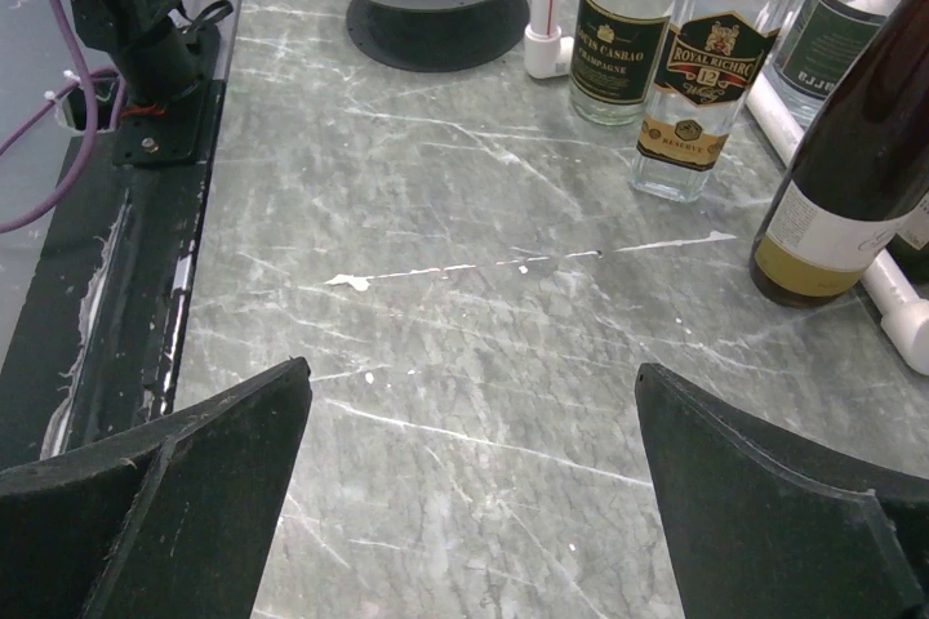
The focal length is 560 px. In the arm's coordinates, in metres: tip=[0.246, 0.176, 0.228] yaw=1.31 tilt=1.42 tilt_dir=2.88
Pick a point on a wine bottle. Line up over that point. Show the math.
Wine bottle: pixel (881, 138)
Spot straight below the gripper: (479, 529)
Error right in the image ≈ 0.216 m
Error up in the image ≈ 0.172 m
Image right, in the arm's axes = (cos(yaw), sin(yaw)) = (cos(1.31), sin(1.31)) = (0.258, 0.966)
Image up, in the arm's axes = (-sin(yaw), cos(yaw)) = (-0.966, 0.258)
Move = error right · image right + error up · image up = 0.216 · (0.258, 0.966) + 0.172 · (-0.966, 0.258) = (-0.110, 0.253) m
Target = tip + move = (0.246, 0.176) + (-0.110, 0.253) = (0.136, 0.429) m
Distance to move = √((-0.110)² + 0.253²) = 0.276 m
Lined up to begin with (within 0.02 m)? 0.276 ≥ 0.02, so no
